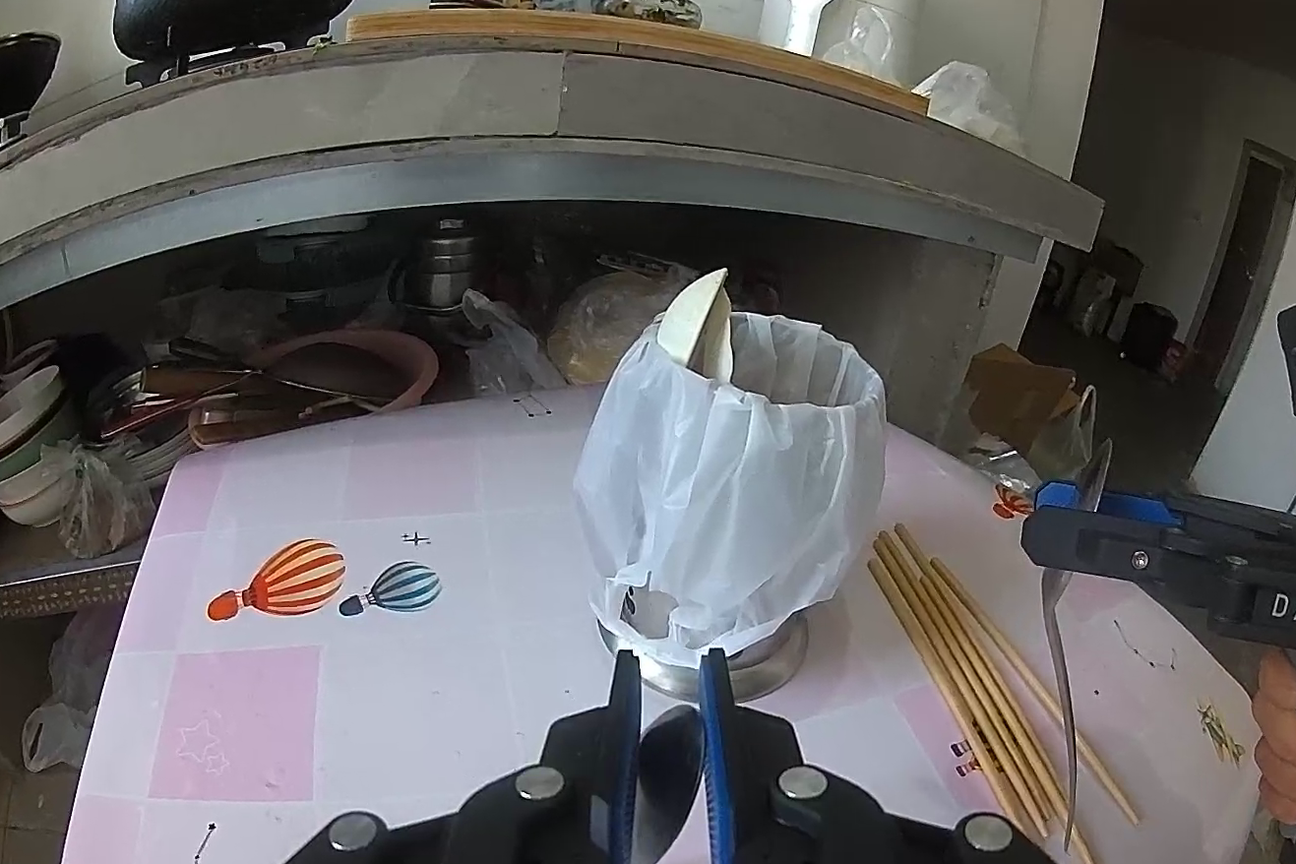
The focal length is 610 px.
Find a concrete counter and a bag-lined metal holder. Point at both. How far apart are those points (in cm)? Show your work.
Concrete counter: at (491, 152), depth: about 30.5 cm
Bag-lined metal holder: at (736, 484), depth: about 20.8 cm
Difference in the image plane: about 24.8 cm
Depth difference = 30.5 - 20.8 = 9.7 cm
Straight-line distance = sqrt(difference in the image plane^2 + depth difference^2) = sqrt(24.8^2 + 9.7^2) = 26.6 cm
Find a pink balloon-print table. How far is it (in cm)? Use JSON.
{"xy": [254, 711], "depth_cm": 24.6}
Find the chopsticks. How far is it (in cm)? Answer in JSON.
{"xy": [981, 663], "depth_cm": 33.4}
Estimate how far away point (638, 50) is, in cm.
29.0
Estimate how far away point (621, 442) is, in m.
0.241
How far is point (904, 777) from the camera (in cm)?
27.4
